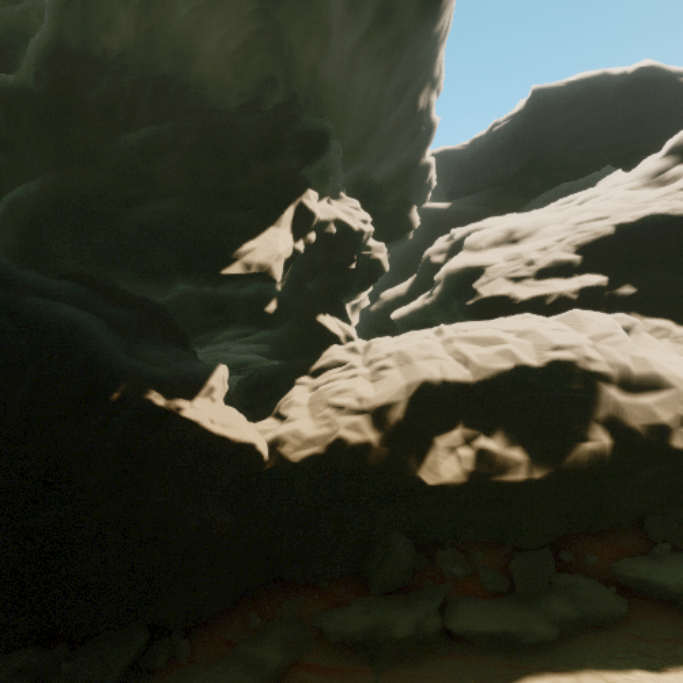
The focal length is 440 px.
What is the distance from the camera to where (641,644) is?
837 cm

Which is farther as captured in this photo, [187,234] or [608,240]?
[608,240]

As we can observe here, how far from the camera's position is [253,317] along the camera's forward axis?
49.5 feet

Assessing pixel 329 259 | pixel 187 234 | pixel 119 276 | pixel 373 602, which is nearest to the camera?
pixel 373 602

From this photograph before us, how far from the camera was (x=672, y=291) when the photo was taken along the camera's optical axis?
1623 cm

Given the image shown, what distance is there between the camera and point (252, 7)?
18140 millimetres

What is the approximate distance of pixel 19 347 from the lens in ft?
27.4

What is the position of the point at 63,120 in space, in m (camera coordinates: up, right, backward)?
(8.40, -10.64, -17.26)

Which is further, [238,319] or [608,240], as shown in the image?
[608,240]

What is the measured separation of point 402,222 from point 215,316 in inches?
817

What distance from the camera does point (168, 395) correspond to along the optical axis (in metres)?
10.4

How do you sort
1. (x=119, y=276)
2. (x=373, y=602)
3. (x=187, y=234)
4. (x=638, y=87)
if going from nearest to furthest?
(x=373, y=602) → (x=187, y=234) → (x=119, y=276) → (x=638, y=87)

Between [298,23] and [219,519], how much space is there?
19.2 meters

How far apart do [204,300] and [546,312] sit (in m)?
12.4

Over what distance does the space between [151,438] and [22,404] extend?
2828mm

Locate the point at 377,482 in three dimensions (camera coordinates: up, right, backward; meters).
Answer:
(-3.65, 0.93, -11.05)

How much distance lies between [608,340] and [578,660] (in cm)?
872

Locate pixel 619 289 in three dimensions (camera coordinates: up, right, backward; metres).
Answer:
(2.00, 10.82, -16.91)

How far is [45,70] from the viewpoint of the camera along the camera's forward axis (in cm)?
1859

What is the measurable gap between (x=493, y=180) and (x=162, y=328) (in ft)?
154

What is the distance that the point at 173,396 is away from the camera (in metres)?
10.5

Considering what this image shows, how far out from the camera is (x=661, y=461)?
1088 centimetres

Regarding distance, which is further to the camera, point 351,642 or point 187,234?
point 187,234
